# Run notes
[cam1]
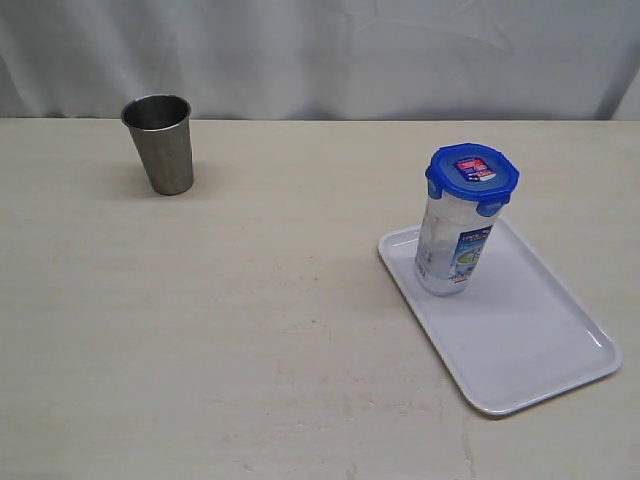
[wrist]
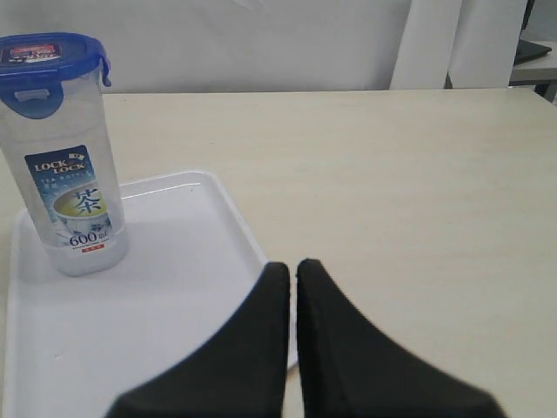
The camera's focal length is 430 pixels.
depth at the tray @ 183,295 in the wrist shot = 34.8 centimeters
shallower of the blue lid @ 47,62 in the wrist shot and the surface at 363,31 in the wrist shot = the blue lid @ 47,62 in the wrist shot
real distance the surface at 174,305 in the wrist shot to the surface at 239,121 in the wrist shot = 33.6 centimeters
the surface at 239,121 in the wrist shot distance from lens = 61.6 centimeters
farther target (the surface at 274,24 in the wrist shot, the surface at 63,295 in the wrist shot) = the surface at 274,24 in the wrist shot
